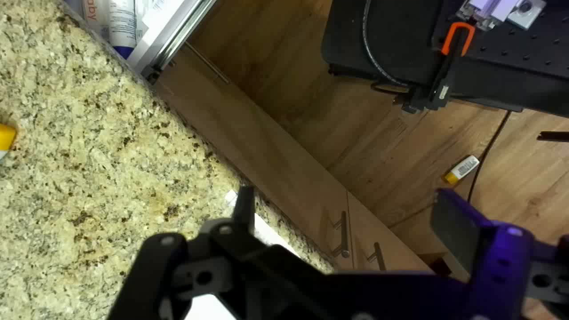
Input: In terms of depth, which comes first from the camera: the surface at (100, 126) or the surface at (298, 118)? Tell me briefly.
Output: The surface at (100, 126) is the nearer one.
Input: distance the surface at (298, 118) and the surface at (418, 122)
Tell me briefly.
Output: ~455 mm
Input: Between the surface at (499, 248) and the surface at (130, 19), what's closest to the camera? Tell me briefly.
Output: The nearer one is the surface at (499, 248).
